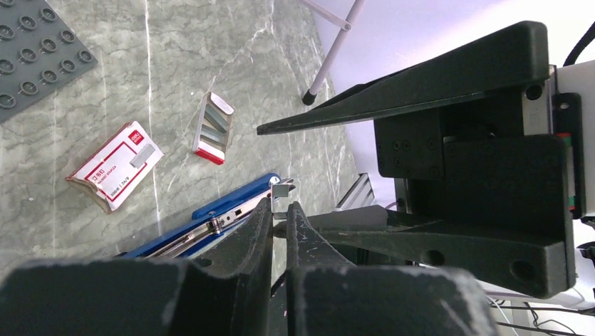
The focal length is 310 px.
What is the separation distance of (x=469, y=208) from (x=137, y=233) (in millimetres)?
244

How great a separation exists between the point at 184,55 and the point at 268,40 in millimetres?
177

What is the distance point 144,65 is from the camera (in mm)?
283

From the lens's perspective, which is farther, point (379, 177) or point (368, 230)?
point (379, 177)

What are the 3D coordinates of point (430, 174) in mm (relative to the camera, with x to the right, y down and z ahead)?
(69, 3, 160)

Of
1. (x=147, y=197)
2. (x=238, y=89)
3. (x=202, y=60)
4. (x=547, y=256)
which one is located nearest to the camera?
(x=547, y=256)

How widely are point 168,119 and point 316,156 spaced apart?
29.2 cm

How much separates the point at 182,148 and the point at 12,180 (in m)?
0.134

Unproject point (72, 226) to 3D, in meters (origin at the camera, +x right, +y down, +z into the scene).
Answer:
(-0.161, 0.041, 0.216)

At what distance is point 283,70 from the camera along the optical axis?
49.1cm

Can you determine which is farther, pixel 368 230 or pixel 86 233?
pixel 86 233

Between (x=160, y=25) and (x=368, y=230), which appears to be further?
(x=160, y=25)

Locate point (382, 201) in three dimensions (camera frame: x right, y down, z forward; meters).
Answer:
(0.207, 0.081, 0.754)

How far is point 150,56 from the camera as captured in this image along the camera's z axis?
290 millimetres

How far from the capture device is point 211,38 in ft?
1.192

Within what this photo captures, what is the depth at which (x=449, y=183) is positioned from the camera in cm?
15.1

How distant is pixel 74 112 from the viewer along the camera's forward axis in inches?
8.96

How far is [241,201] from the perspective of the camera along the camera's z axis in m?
0.338

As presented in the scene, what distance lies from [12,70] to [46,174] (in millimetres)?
68

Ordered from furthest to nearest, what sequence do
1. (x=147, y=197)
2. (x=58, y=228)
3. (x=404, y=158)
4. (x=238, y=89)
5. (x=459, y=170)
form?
1. (x=238, y=89)
2. (x=147, y=197)
3. (x=58, y=228)
4. (x=404, y=158)
5. (x=459, y=170)

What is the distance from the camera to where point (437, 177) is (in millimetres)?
155

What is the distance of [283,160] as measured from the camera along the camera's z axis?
45.3 cm

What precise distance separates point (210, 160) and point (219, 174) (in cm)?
2.0
